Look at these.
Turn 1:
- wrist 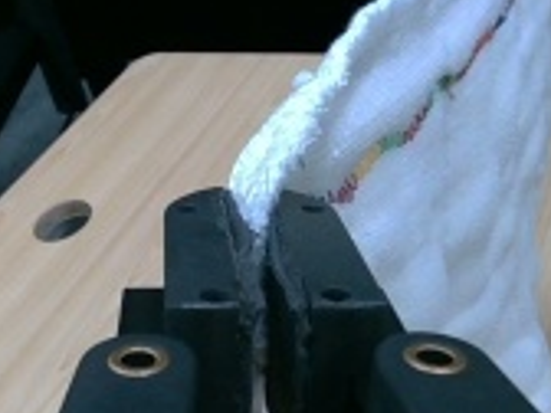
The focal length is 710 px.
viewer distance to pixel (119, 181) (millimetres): 575
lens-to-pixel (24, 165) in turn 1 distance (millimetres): 1875
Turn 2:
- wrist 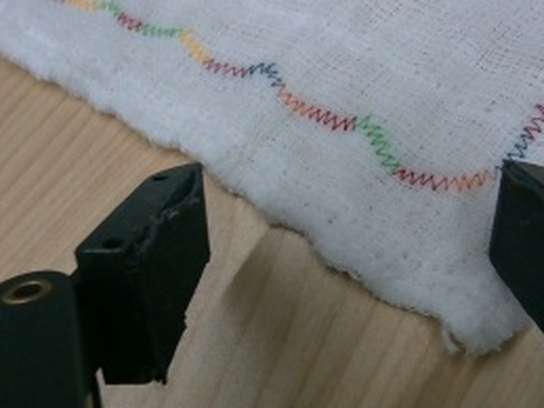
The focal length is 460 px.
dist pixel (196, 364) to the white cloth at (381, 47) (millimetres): 96
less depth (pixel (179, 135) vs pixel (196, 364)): pixel (196, 364)
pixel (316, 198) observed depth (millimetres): 114
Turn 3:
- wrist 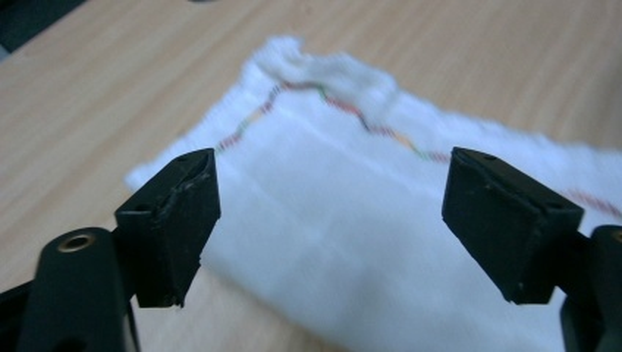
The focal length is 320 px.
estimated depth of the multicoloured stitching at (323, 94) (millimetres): 202
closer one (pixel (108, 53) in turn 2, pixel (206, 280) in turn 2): pixel (206, 280) in turn 2
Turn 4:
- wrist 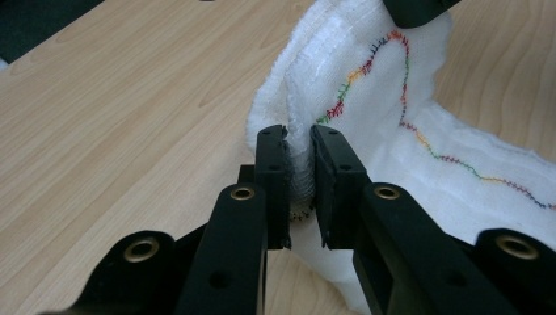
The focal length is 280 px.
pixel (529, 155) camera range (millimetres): 175
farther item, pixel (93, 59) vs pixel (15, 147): pixel (93, 59)
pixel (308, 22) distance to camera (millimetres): 116
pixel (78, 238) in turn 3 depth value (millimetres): 67
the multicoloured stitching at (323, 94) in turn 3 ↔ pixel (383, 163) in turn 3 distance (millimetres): 61
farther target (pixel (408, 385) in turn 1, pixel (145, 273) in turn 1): pixel (145, 273) in turn 1
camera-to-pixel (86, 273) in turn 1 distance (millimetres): 493
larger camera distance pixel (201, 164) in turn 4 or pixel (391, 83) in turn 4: pixel (201, 164) in turn 4
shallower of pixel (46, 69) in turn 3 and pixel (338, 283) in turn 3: pixel (338, 283) in turn 3
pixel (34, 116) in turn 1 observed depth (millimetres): 2089
